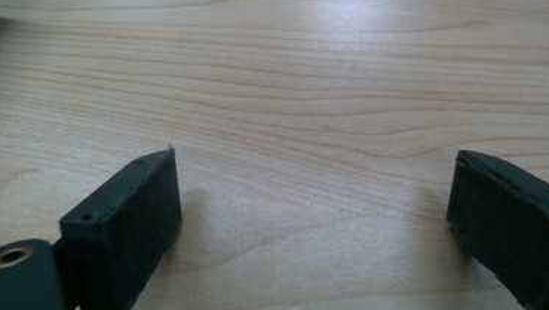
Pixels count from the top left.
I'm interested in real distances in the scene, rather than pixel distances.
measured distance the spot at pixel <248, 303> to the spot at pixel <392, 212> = 2 inches
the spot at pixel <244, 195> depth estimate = 4 inches
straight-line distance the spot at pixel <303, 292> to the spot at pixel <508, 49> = 5 inches
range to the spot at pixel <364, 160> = 4 inches
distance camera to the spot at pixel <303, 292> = 4 inches
